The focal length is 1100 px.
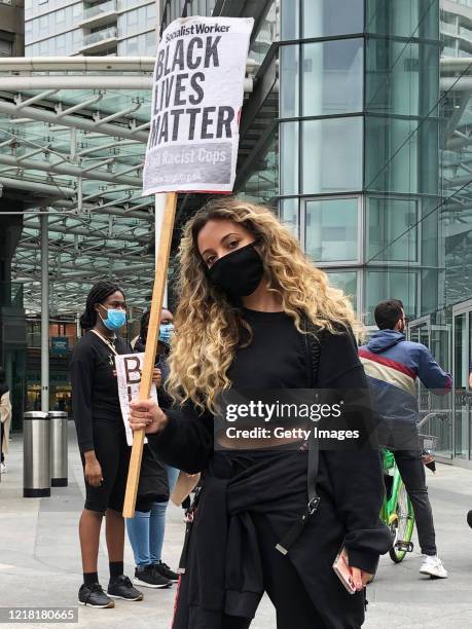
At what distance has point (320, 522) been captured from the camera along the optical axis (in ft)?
9.71

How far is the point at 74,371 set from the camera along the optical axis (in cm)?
618

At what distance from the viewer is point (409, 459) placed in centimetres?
721

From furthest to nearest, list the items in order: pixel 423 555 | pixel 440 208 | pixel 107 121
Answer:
pixel 107 121 → pixel 440 208 → pixel 423 555

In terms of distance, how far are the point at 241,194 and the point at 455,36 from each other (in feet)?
32.4

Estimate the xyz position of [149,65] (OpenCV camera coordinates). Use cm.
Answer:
(-184, -532, 2347)

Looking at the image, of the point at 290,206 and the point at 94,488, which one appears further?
the point at 290,206

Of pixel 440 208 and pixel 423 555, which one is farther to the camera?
pixel 440 208

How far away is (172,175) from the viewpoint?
12.2 ft

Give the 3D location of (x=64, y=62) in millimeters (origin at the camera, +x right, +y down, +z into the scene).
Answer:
(-3635, -5344, 23297)

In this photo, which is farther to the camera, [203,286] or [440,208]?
[440,208]

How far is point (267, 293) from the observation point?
3.23 m

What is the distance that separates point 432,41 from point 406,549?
47.3ft

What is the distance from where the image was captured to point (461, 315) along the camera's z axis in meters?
18.2

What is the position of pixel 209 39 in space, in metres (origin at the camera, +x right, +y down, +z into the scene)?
(-0.09, -0.95, 3.79)

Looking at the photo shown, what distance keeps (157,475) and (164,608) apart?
2.82 feet

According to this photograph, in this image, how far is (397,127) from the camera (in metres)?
22.1

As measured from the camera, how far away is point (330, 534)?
9.73 ft

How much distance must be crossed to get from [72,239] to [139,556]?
129 ft

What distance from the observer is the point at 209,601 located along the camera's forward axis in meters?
2.97

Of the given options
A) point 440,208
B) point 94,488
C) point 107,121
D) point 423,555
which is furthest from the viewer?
point 107,121

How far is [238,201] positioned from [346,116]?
1933cm

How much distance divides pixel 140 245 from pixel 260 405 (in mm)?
42121
